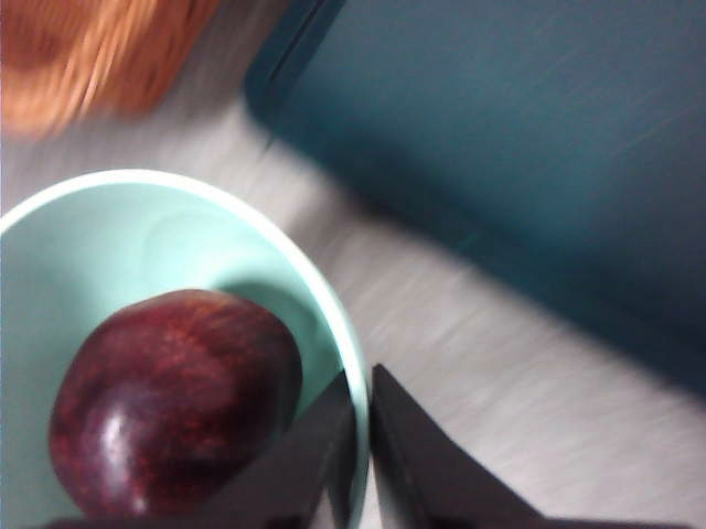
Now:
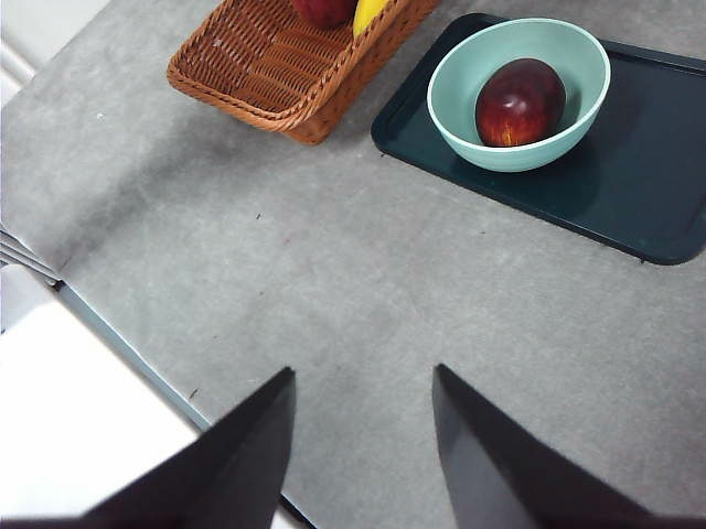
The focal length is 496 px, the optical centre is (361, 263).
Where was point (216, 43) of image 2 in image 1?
out of view
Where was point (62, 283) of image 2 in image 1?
out of view
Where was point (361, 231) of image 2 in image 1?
hidden
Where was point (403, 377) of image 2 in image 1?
out of view
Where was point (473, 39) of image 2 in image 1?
out of view
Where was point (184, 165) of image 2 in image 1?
out of view
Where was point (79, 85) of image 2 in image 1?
out of view
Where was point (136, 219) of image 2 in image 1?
out of view
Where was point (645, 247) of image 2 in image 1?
out of view
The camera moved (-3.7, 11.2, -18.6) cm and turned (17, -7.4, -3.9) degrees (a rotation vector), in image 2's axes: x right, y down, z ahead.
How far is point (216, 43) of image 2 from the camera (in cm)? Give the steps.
Same point in image 1: out of view, so can't triangulate
Depth ≈ 50.3 cm
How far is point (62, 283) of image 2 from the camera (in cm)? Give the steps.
Same point in image 1: out of view, so can't triangulate
Depth ≈ 48.9 cm
